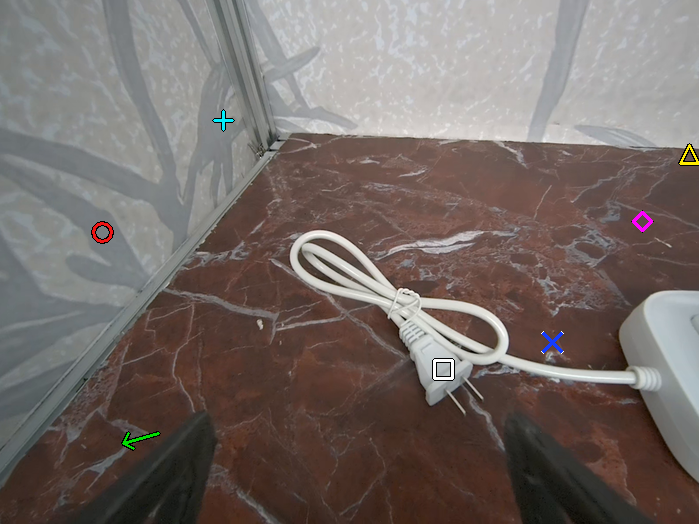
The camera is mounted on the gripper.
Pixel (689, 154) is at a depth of 0.304 meters.
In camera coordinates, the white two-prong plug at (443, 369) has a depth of 0.166 meters.
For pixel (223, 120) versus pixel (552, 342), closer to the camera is pixel (552, 342).
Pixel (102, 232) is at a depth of 0.282 meters.
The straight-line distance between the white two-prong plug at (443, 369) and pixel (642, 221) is 0.236 meters.
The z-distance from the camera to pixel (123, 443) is 0.175 meters.
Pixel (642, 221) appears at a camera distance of 0.247 meters.
